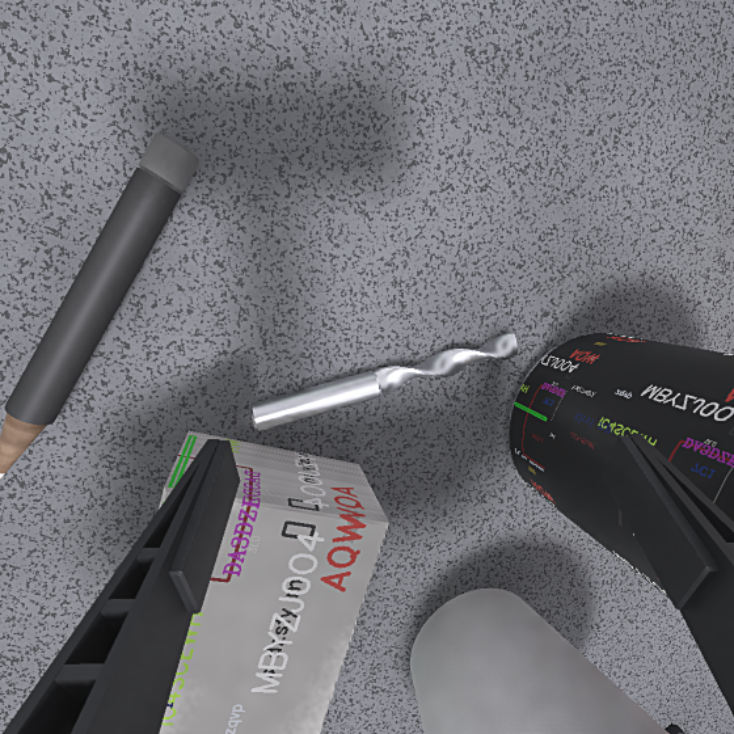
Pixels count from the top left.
the box at column 277, row 594 observed depth = 4.9 inches
nearest pick (the marker at column 96, row 294, the spot at pixel column 574, row 89) = The marker at column 96, row 294
lens-to-spot at pixel column 430, row 408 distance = 6.7 inches
